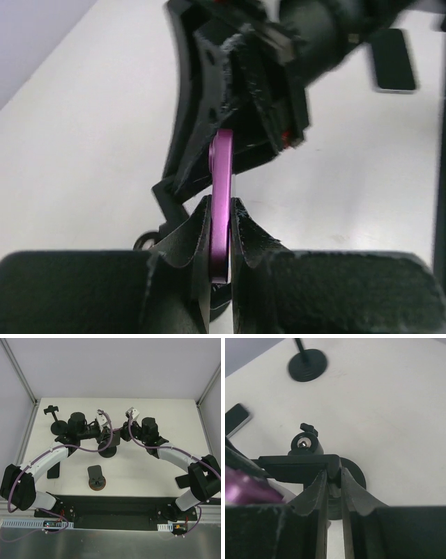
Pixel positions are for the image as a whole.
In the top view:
Q1. What does the purple-edged phone located at (x=222, y=173) measure lengthwise, in cm?
A1. 6.6

